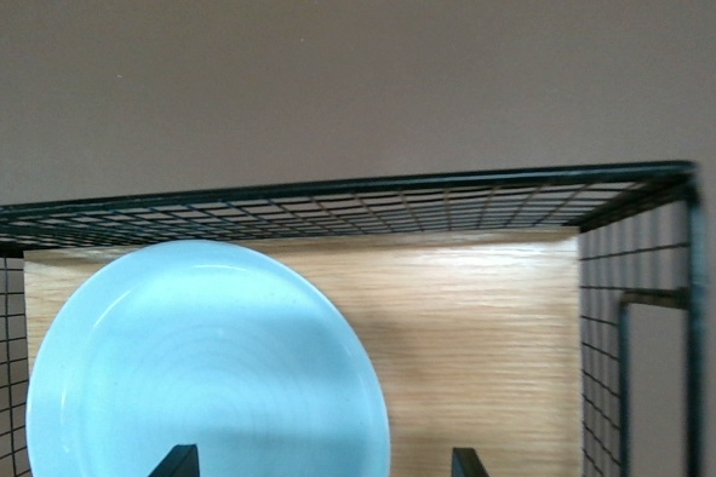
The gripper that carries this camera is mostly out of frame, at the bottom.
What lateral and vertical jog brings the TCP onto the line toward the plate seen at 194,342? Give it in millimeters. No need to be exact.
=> Left by 72 mm / up by 26 mm
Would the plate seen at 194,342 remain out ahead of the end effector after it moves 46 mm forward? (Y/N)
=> Y
